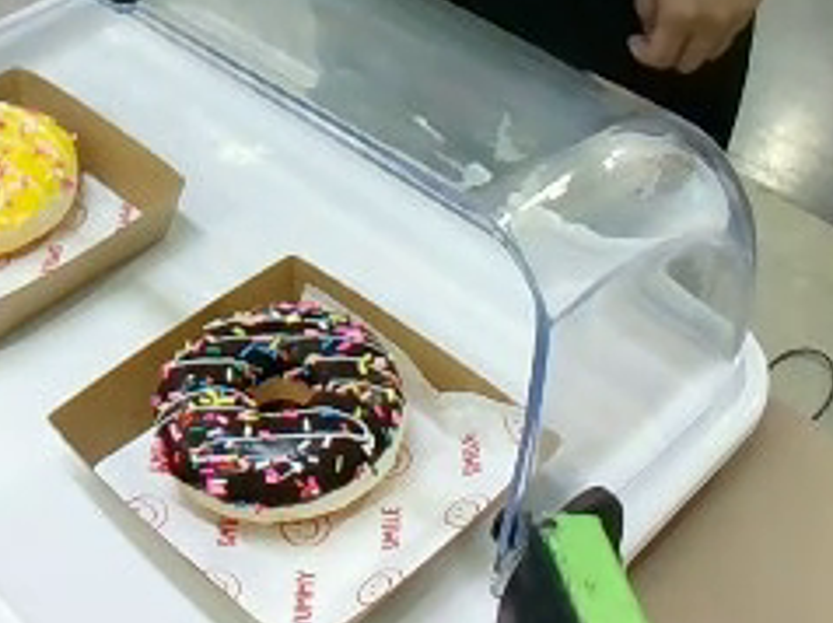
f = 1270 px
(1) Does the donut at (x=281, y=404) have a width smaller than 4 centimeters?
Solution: no
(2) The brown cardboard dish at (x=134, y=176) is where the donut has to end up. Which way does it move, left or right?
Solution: left
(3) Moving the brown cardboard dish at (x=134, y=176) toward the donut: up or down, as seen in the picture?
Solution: down
